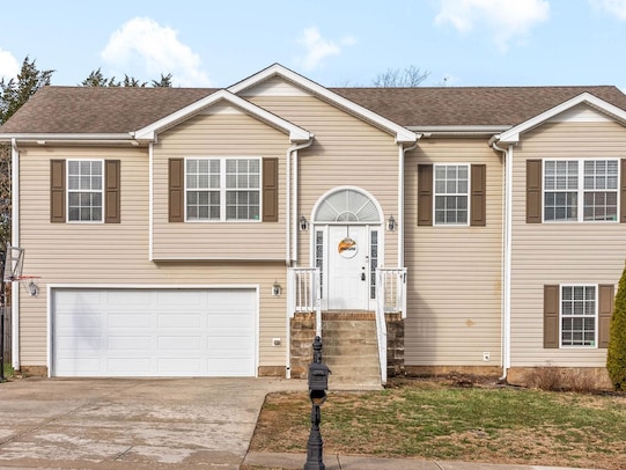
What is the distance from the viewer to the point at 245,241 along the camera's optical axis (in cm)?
1730

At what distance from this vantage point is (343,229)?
17.7 metres

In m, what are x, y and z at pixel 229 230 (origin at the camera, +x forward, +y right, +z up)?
(17.27, -1.83, 0.09)

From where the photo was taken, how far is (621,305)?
1660cm

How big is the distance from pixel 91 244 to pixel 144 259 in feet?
3.99

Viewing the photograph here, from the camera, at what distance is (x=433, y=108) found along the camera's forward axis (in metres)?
19.4

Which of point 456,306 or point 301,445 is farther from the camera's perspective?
point 456,306

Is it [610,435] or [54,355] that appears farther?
[54,355]

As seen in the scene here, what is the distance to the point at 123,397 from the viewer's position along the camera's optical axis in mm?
13631

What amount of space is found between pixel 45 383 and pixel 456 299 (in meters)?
9.10

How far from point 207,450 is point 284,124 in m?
8.91

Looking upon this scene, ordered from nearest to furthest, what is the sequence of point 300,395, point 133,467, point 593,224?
point 133,467
point 300,395
point 593,224

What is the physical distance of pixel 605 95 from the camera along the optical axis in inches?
797

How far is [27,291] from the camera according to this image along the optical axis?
57.7 feet

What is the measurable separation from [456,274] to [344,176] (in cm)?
348

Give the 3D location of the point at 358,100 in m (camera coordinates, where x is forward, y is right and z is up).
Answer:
(20.33, 1.17, 3.50)

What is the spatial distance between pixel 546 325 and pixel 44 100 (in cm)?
1334

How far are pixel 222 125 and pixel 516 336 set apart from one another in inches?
317

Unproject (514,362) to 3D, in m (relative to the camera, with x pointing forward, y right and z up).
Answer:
(17.45, 4.49, -2.85)

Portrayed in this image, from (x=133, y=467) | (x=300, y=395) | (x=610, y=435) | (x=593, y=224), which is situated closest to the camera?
(x=133, y=467)

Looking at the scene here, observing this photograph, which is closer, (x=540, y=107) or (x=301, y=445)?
(x=301, y=445)

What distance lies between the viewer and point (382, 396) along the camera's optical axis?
46.6ft

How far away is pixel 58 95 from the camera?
2019 cm
